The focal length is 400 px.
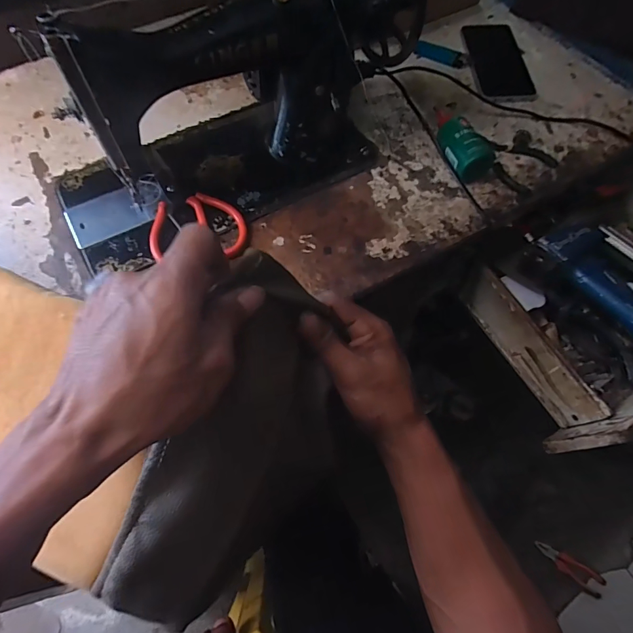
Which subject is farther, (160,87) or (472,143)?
(472,143)

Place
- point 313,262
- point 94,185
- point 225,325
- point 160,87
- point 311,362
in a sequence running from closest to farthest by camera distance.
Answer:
point 225,325 → point 311,362 → point 160,87 → point 313,262 → point 94,185

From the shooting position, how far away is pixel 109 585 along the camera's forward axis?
0.889 ft

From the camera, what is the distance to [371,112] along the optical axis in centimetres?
55.9

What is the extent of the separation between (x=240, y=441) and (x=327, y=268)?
245 millimetres

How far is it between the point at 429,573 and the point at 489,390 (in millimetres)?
880

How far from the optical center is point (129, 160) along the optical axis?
40.7 cm

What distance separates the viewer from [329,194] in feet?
1.628

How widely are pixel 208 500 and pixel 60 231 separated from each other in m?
0.377

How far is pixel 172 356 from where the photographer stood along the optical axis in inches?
7.51

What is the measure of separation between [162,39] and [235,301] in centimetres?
26.3

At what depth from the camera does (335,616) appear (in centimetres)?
42.5

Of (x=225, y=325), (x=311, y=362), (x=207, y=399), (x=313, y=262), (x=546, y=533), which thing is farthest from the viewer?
(x=546, y=533)

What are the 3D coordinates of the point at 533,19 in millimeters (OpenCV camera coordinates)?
(343, -469, 636)

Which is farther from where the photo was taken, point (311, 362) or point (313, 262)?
point (313, 262)

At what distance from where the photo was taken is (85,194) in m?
0.490

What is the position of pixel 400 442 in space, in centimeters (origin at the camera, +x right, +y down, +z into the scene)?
(6.5, 9.7, 31.0)

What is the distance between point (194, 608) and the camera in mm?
289

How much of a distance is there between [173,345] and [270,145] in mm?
410

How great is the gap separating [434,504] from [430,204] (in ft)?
1.097

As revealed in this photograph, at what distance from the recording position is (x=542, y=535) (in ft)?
3.256

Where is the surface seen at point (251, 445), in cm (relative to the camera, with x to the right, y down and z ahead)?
(-4.0, 8.0, 25.0)

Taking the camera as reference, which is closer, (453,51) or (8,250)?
(8,250)
